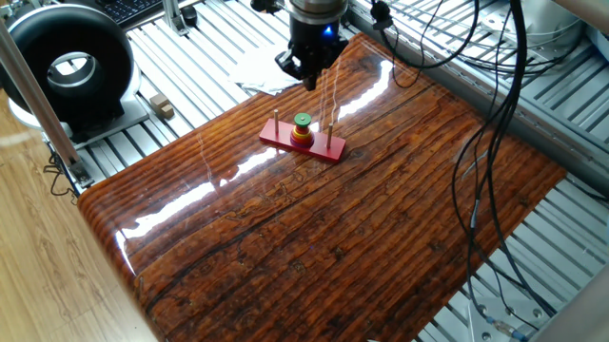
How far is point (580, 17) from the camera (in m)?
0.373
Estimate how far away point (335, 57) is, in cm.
72.5
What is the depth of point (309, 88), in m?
0.760
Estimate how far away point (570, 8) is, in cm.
37.3
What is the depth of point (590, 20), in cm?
36.4
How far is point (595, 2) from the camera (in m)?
0.347
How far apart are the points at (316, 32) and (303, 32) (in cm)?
2.0
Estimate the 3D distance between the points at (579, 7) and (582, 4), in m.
0.005
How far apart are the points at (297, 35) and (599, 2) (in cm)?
38.6
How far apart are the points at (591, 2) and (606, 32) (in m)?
0.031
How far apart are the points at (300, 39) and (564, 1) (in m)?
0.355
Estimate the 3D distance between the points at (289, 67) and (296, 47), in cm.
3.7
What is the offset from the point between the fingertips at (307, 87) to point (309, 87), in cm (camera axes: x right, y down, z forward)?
0.3, 0.3, -1.5
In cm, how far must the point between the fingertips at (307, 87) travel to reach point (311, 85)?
1.9
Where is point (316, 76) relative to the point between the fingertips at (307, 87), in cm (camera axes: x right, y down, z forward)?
1.4, -1.5, -2.4
